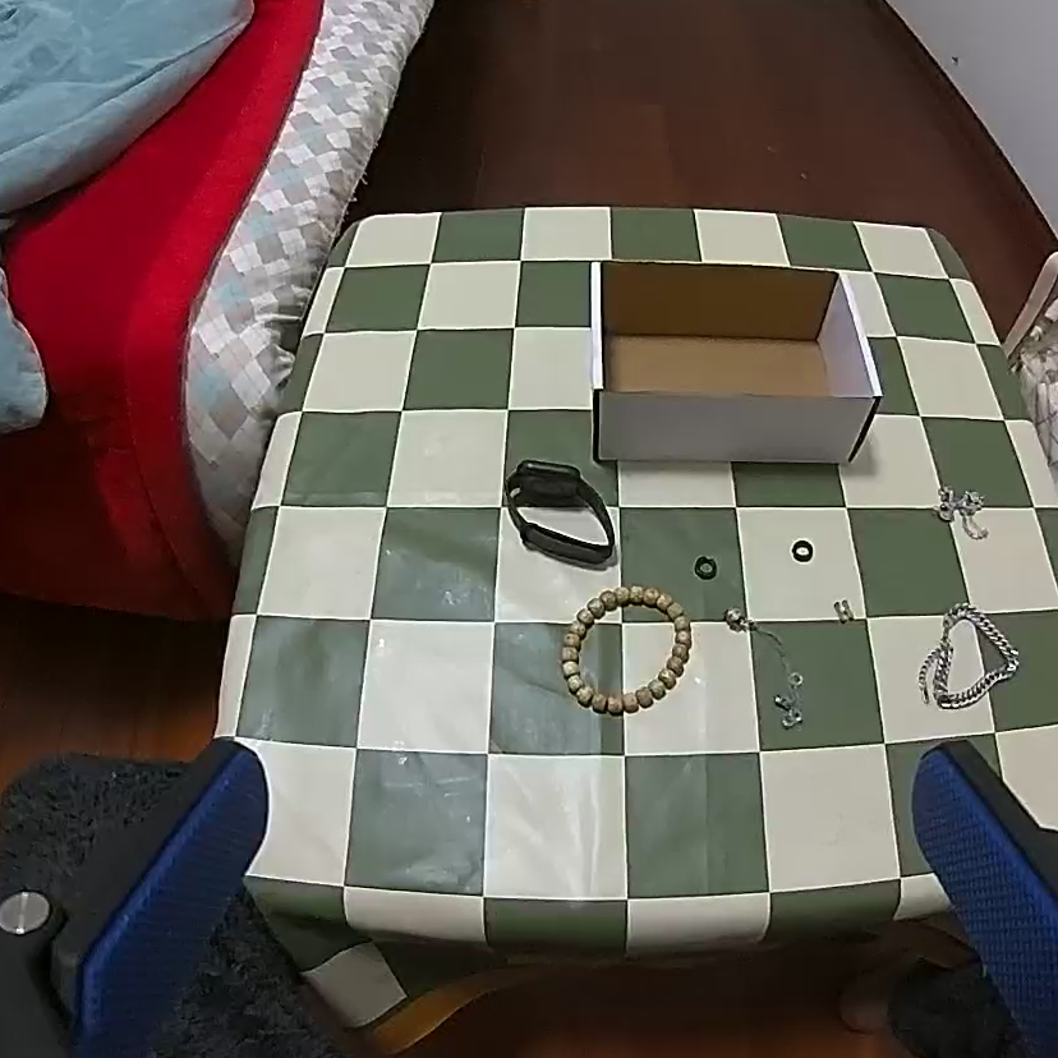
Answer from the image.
Q: Robot gripper fingers open to 20 cm: is the black smartwatch narrow enough to fit between them? (yes/no)
A: yes
Q: Right or left: which way would the cardboard box at (709, 359) need to move to be horizontally centred in the frame?
A: left
Q: If the robot picked up the black smartwatch, would it need to carry it left or right to reach the cardboard box at (709, 359)?
A: right
